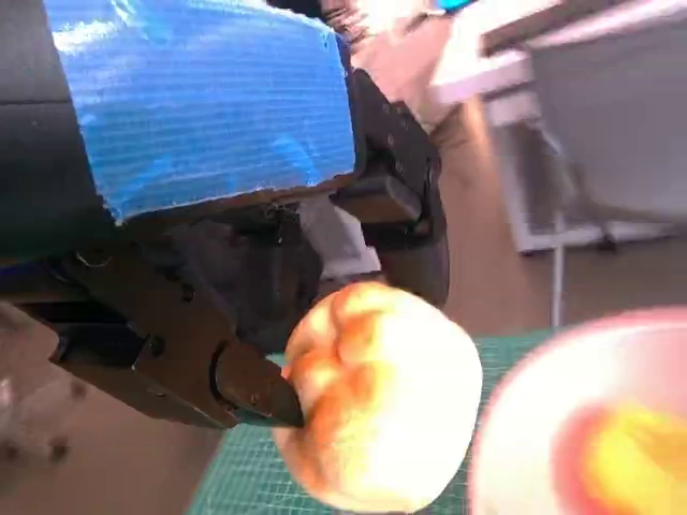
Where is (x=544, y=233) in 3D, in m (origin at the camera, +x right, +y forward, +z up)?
(0.737, 1.522, 0.098)

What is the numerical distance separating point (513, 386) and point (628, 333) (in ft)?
0.229

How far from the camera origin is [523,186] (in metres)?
1.429

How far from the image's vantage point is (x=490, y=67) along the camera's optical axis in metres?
0.897

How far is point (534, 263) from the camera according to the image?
158.8 centimetres

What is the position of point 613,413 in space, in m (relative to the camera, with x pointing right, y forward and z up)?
(0.155, 0.238, -0.088)

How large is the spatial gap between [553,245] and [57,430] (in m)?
2.170

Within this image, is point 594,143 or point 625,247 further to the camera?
point 625,247

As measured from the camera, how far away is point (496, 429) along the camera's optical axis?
0.743 ft

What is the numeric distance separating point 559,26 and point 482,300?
0.948 m

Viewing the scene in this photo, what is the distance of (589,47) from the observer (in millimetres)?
690

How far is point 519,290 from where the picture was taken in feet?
4.966

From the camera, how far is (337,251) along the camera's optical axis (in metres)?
1.942

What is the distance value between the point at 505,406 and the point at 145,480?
1575 millimetres

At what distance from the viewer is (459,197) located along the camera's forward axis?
2.170 metres

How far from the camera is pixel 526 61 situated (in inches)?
29.83

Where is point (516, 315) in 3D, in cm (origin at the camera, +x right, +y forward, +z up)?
(59.9, 143.5, -19.1)

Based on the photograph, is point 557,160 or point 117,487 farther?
point 117,487

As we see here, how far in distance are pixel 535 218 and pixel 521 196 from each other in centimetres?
10.4

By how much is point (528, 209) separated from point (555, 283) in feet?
0.898

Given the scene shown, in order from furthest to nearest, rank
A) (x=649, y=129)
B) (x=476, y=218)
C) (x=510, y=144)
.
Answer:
(x=476, y=218), (x=510, y=144), (x=649, y=129)

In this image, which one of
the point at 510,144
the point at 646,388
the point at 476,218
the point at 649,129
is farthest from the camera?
the point at 476,218

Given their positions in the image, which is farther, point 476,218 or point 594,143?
point 476,218
